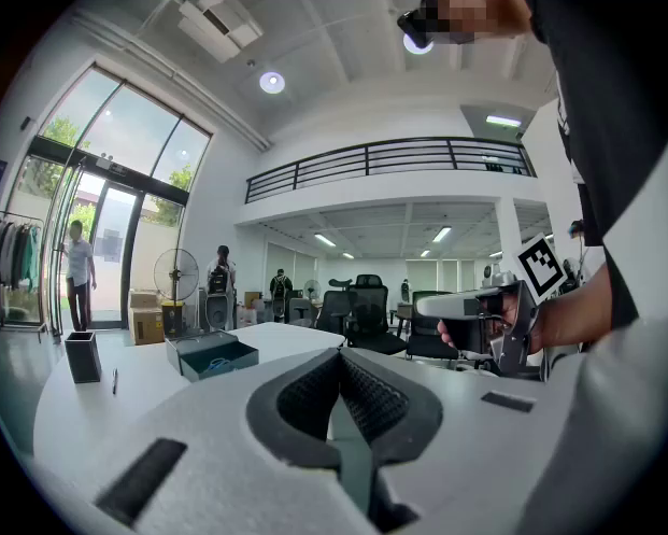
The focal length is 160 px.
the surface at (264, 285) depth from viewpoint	15.9 ft
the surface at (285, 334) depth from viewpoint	3.1 ft
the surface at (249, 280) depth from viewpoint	14.2 ft
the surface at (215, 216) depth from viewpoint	10.9 ft
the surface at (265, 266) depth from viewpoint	16.1 ft
